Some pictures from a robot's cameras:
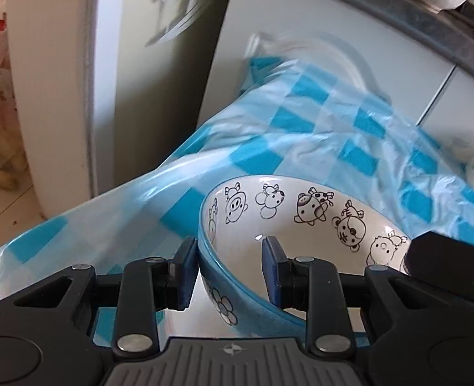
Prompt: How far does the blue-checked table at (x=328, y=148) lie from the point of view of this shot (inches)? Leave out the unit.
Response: 16.5

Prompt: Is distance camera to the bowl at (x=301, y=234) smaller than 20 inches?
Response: Yep

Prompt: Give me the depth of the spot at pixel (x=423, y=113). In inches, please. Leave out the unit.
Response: 19.5

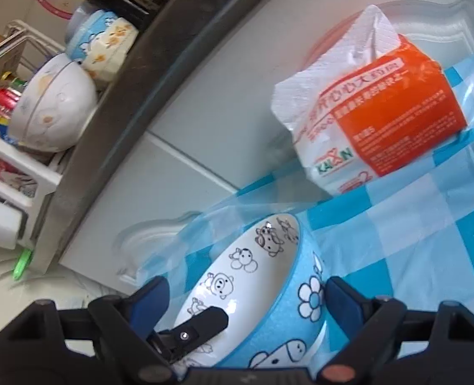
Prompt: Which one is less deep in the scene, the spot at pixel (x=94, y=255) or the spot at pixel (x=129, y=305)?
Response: spot at pixel (x=129, y=305)

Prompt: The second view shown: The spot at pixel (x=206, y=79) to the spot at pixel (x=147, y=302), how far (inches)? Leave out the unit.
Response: 8.5

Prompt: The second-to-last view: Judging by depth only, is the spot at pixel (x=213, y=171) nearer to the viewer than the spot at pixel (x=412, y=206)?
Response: Yep

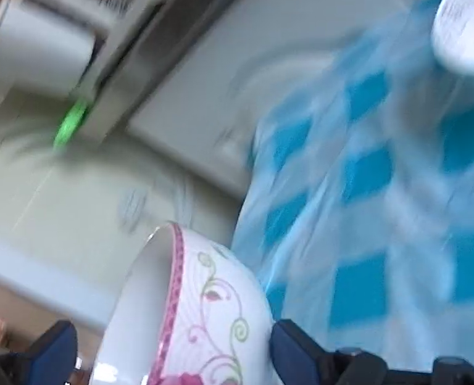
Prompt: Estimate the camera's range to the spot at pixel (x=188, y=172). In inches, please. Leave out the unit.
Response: 29.7

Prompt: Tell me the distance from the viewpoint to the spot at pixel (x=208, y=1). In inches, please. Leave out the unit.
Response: 16.9

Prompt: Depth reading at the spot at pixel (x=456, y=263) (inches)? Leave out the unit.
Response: 10.2

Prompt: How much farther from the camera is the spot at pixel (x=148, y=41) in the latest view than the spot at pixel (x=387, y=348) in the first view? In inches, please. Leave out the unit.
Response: 16.6

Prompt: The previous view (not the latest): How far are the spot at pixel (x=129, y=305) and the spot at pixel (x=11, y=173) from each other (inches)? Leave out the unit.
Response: 15.4

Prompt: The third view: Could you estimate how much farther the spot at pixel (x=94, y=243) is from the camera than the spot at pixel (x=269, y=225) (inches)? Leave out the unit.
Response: 7.0

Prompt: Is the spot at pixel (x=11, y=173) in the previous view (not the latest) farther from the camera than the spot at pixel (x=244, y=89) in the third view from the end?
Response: Nope

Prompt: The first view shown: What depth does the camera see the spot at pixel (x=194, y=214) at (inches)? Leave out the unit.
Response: 11.8

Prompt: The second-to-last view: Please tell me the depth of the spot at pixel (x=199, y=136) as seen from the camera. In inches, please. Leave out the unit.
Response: 12.5

